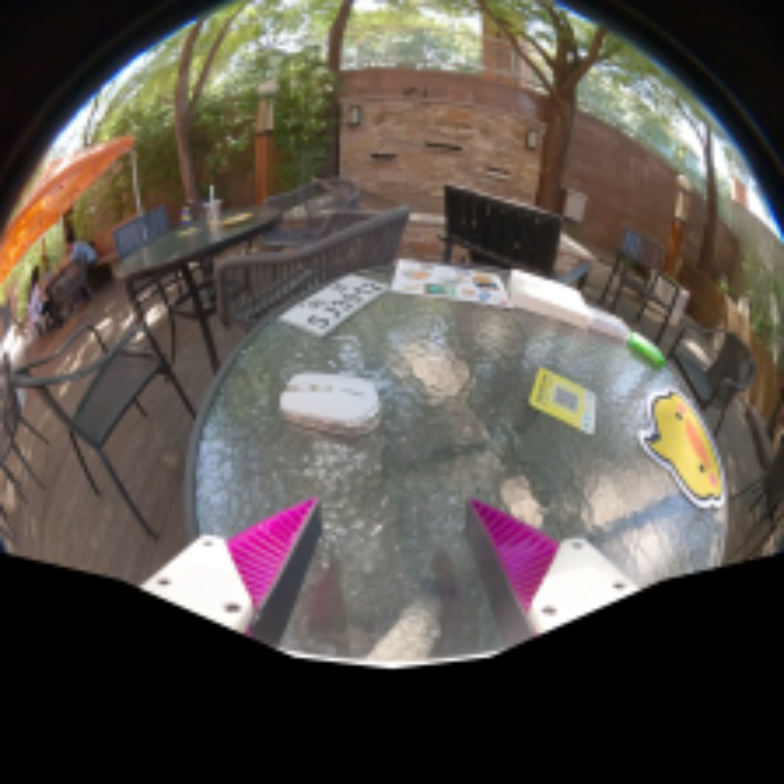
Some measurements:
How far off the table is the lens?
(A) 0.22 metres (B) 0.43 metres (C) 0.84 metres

A

